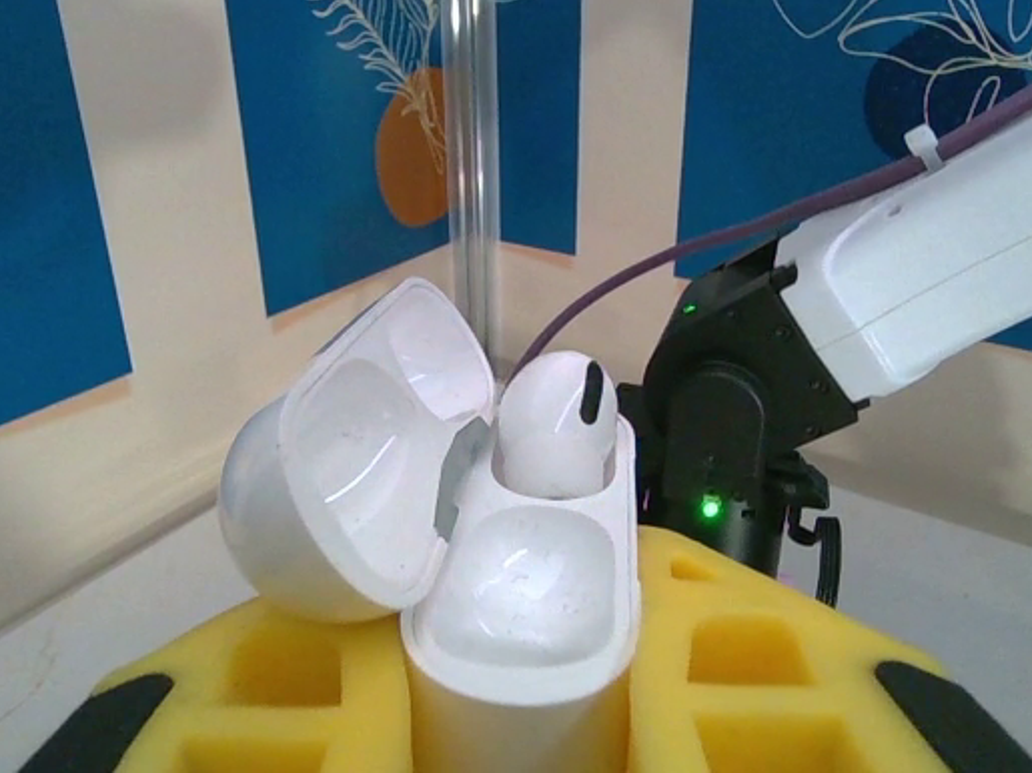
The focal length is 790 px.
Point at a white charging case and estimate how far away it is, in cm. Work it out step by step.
Pixel: (369, 507)
Endpoints: (307, 370), (614, 683)
Size in pixels = √((614 - 307)² + (683 - 370)²) = 438 px
True size ≈ 3.6 cm
Depth = focal length × true size / size in pixels = 790 × 3.6 / 438 = 6.5 cm
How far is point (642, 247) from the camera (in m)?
0.782
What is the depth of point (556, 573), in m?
0.067
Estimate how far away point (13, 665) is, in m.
0.493
